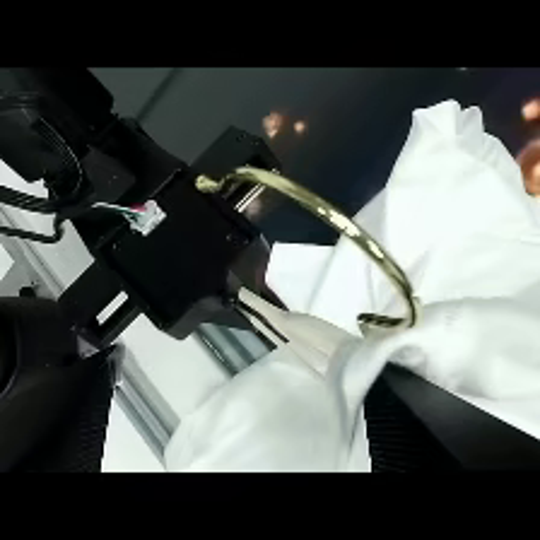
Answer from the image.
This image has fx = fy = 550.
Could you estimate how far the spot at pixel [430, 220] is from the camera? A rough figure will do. 378 mm.
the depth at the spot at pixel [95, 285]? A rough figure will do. 289 mm.
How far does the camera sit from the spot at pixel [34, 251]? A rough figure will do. 611 mm.
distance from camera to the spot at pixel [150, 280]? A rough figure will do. 257 mm.
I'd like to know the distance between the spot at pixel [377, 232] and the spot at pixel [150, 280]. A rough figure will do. 198 mm.
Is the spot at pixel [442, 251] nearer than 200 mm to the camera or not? No.
